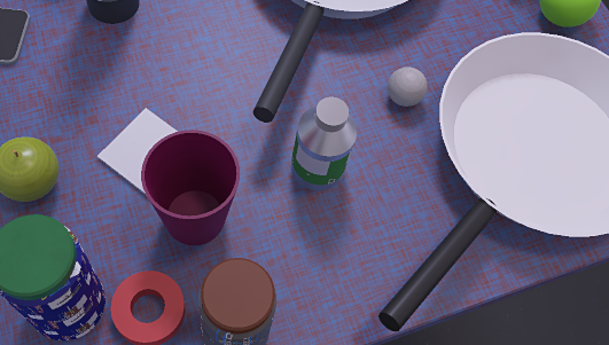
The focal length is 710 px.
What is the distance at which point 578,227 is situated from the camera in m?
0.734

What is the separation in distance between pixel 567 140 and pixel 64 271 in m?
0.549

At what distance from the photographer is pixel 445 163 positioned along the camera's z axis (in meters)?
0.772

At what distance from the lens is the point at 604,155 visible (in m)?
0.791

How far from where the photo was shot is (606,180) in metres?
0.778

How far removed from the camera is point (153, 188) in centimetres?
64.8

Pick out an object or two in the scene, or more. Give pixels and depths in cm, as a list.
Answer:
- jar (46,276): 52.4 cm

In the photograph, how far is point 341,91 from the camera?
798 millimetres

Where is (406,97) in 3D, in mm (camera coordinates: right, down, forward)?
(109, -80, 767)

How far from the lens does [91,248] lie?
690 millimetres

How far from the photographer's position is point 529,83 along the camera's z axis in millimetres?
822

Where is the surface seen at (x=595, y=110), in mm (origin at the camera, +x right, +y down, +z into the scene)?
(325, -69, 815)
